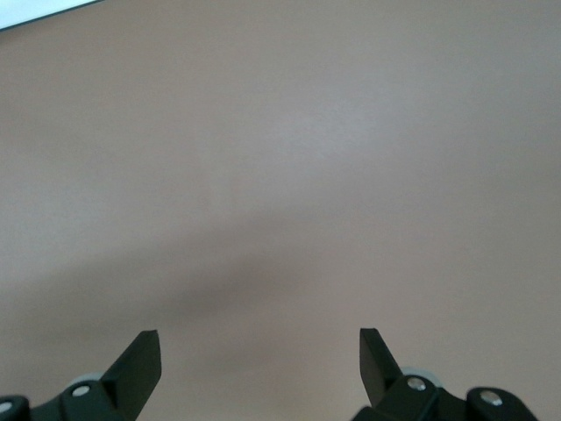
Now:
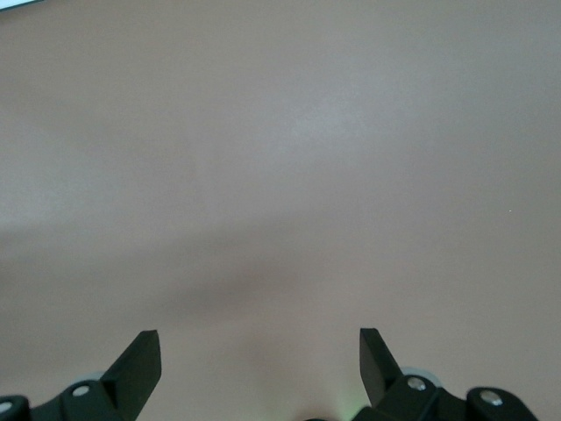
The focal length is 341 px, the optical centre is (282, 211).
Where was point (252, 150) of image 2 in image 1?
[272, 178]
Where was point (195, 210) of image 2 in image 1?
[209, 246]
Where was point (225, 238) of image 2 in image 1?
[244, 275]
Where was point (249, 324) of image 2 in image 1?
[273, 370]
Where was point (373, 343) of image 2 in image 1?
on the gripper
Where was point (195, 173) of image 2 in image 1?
[208, 205]
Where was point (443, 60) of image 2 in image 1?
[484, 70]
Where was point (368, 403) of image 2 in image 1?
on the gripper
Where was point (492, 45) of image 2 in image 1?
[538, 51]
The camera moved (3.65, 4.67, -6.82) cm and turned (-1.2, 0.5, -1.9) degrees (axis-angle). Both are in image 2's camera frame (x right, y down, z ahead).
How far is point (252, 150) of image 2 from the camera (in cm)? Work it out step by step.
Same point in image 1: (272, 178)
Lens distortion: small
Corrected for the turn = (272, 178) rotated by (1.2, -0.5, 1.9) degrees = (270, 170)
Shift in y = 170 − 150 = 20 px
Pixels from centre = 170 − 211 = -41 px
Depth = (focal length × move down − pixels from centre × move ahead) ÷ shift = (341 × 4.67 − (-41) × (-6.82)) ÷ 20 = (1592.47 − 279.62) ÷ 20 = 1312.85 ÷ 20 = 65.6 cm
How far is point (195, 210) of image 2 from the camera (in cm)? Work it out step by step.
Same point in image 1: (209, 246)
Lens distortion: small
Corrected for the turn = (209, 246) rotated by (1.2, -0.5, 1.9) degrees = (205, 236)
Shift in y = 236 − 210 = 26 px
Pixels from centre = 236 − 211 = 25 px
Depth = (focal length × move down − pixels from centre × move ahead) ÷ shift = (341 × 4.67 − 25 × (-6.82)) ÷ 26 = (1592.47 − (-170.5)) ÷ 26 = 1762.97 ÷ 26 = 67.8 cm
